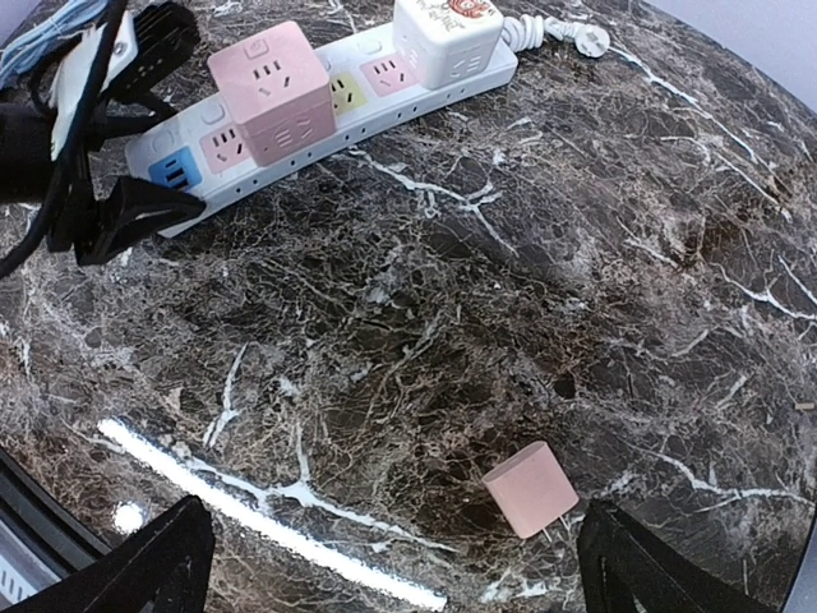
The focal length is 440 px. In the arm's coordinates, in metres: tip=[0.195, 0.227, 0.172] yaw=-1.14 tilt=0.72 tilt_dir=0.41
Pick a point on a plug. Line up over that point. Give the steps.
Plug: pixel (447, 41)
Where the gripper would land: (393, 467)
Gap right in the picture ≈ 0.032 m
Gap up in the picture ≈ 0.242 m
Picture right, in the arm's axes = (cos(yaw), sin(yaw)) = (cos(-1.14), sin(-1.14)) = (0.418, -0.909)
Picture up, in the arm's axes = (-sin(yaw), cos(yaw)) = (0.909, 0.418)
Move = gap right · picture right + gap up · picture up = 0.032 · (0.418, -0.909) + 0.242 · (0.909, 0.418) = (0.233, 0.072) m
Goal = tip + move = (0.195, 0.227) + (0.233, 0.072) = (0.428, 0.299) m
Distance to move = √(0.233² + 0.072²) = 0.244 m
Lined up before moving (within 0.02 m)? 0.244 ≥ 0.02, so no
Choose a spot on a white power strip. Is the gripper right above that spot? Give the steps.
White power strip: pixel (171, 147)
Where the gripper would land: (393, 467)
Gap right in the picture ≈ -0.158 m
Gap up in the picture ≈ 0.206 m
Picture right, in the arm's axes = (cos(yaw), sin(yaw)) = (cos(-1.14), sin(-1.14)) = (0.418, -0.909)
Picture up, in the arm's axes = (-sin(yaw), cos(yaw)) = (0.909, 0.418)
Move = gap right · picture right + gap up · picture up = -0.158 · (0.418, -0.909) + 0.206 · (0.909, 0.418) = (0.121, 0.230) m
Goal = tip + move = (0.195, 0.227) + (0.121, 0.230) = (0.316, 0.457) m
Distance to move = √(0.121² + 0.230²) = 0.260 m
Lined up (within 0.02 m)? 0.260 ≥ 0.02, so no
